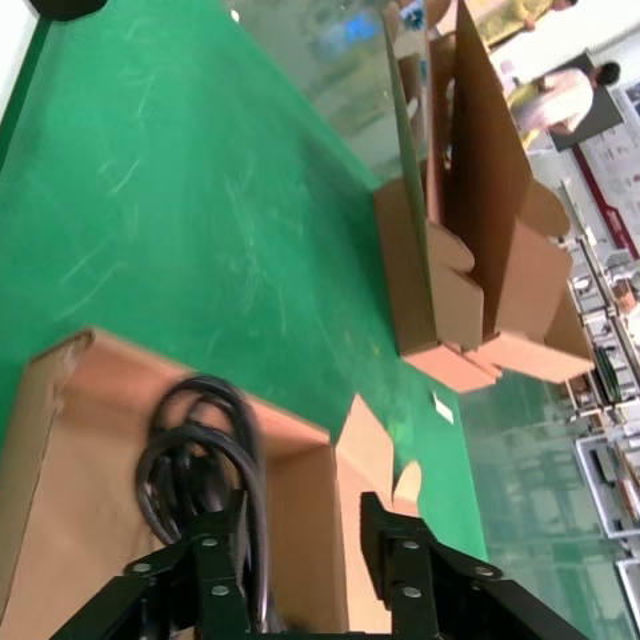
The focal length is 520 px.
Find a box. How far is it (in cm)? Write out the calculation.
Position in the image: (462, 207)
Endpoints: (442, 40), (498, 377)
Apparent size = √((498 − 442)² + (377 − 40)²) = 342 px
Actual size ≈ 38.6 cm
Depth = focal length × actual size / apparent size = 520 × 38.6 / 342 = 58.7 cm
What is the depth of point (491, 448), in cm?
290.4
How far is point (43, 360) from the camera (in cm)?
22.7
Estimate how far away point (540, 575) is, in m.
2.82
